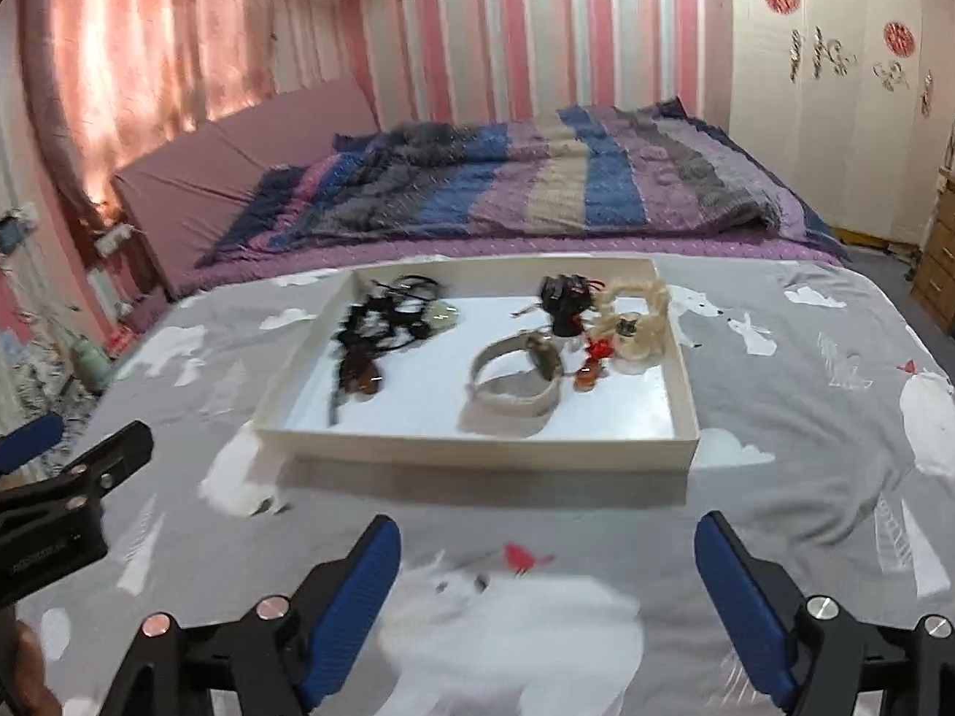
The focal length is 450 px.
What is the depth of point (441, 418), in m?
0.337
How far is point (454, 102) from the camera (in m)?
2.435
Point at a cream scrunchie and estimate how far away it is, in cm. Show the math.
Location: (646, 341)
Opposite edges: (597, 314), (667, 322)
Apparent span = √((667 - 597)² + (322 - 314)²) = 70 px
Real span ≈ 6.0 cm
Distance = focal length × real span / apparent span = 450 × 6.0 / 70 = 38.6 cm
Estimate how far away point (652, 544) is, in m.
0.255
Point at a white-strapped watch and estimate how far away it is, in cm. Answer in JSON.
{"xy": [537, 344], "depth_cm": 34.5}
